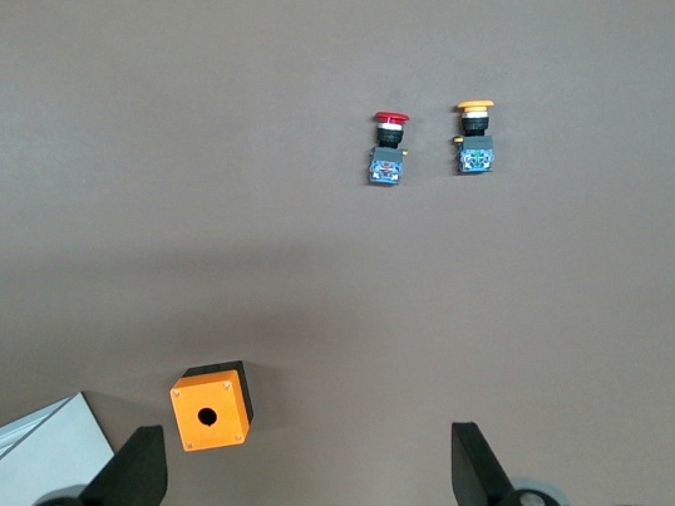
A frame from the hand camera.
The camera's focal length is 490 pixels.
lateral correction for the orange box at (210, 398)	Left.
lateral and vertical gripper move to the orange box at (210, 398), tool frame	Left by 133 mm and down by 145 mm.
